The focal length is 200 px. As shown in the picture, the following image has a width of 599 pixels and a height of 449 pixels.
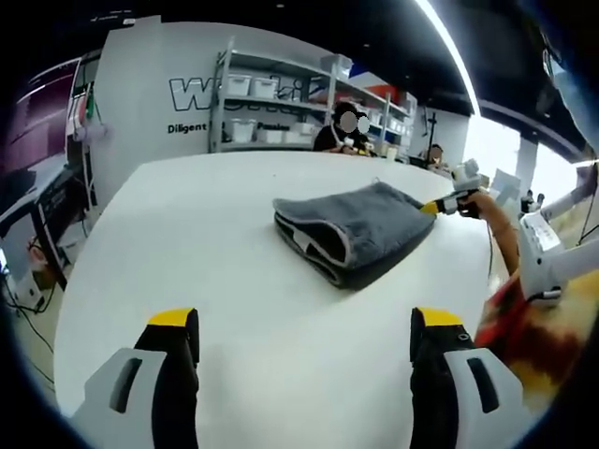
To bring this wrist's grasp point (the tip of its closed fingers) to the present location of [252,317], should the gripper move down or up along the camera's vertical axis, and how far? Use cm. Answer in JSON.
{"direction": "down", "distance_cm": 3.1}

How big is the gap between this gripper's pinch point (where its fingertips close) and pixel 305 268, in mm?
102

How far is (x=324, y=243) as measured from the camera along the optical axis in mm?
216

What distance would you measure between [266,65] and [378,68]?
9.673 ft

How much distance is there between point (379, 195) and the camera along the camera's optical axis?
404 millimetres

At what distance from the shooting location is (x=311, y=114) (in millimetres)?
2985

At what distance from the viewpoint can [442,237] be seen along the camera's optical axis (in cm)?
34.1

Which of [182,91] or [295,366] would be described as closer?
[295,366]

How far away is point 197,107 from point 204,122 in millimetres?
240

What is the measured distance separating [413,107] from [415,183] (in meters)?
5.141

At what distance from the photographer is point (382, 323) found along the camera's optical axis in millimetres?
161

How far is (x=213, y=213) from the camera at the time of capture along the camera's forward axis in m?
0.323

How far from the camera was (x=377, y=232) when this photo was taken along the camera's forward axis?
0.821 feet

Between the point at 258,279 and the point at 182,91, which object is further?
the point at 182,91

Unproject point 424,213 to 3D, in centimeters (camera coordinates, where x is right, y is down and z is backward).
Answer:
(27.5, -2.4, -39.1)

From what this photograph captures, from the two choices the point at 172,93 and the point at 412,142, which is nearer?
the point at 172,93

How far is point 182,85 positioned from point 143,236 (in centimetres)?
264.3

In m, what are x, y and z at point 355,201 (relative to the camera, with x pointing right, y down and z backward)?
(0.091, -0.040, -0.340)

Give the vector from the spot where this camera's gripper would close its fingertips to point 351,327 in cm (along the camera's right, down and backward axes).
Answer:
(4.6, 4.2, -3.2)

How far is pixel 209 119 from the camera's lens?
7.056 feet

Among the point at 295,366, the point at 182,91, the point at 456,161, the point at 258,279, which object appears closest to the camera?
the point at 295,366

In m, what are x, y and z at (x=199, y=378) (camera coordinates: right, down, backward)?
(-0.074, 0.110, -0.095)

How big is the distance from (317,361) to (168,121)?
2782mm

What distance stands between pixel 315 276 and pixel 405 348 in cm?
12.5

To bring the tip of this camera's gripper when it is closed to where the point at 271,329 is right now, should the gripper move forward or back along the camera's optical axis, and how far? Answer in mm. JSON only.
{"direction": "forward", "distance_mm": 24}

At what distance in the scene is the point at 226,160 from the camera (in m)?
0.777

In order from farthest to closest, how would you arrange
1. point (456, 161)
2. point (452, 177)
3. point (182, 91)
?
point (456, 161)
point (182, 91)
point (452, 177)
